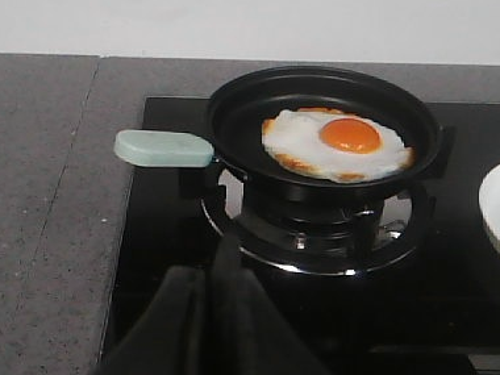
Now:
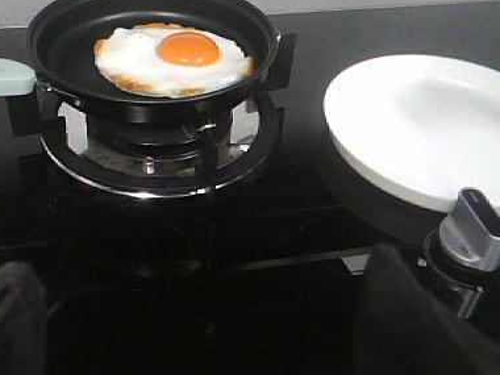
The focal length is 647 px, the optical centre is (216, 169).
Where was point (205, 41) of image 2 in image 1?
[367, 129]
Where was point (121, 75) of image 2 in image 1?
[285, 155]
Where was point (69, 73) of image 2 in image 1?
[237, 147]
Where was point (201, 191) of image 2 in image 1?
[350, 272]
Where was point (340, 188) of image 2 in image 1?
[493, 288]
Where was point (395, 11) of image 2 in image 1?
out of view
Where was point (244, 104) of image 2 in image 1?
[401, 193]
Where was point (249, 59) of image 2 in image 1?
[409, 150]
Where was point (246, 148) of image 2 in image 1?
[397, 234]
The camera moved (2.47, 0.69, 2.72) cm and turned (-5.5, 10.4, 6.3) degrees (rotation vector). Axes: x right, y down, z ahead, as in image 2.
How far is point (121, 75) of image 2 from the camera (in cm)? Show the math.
Same point in image 1: (285, 155)
Lens distortion: small
Corrected for the turn = (285, 155) rotated by (5.5, -10.4, -6.3) degrees = (162, 92)
Parallax in x = 162 - 121 = 41 px
Pixels from centre = 162 - 216 = -54 px
Depth = (focal length * move right - pixels from centre * move ahead) / parallax = (647 * 2.47 - (-54) * 2.72) / 41 = (1598.09 - (-146.88)) / 41 = 1744.97 / 41 = 42.6 cm
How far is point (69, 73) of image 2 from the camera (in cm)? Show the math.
Same point in image 1: (237, 147)
Lens distortion: small
Corrected for the turn = (237, 147) rotated by (5.5, -10.4, -6.3) degrees = (113, 88)
Parallax in x = 113 - 69 = 44 px
Pixels from centre = 113 - 216 = -103 px
Depth = (focal length * move right - pixels from centre * move ahead) / parallax = (647 * 2.47 - (-103) * 2.72) / 44 = (1598.09 - (-280.16)) / 44 = 1878.25 / 44 = 42.7 cm
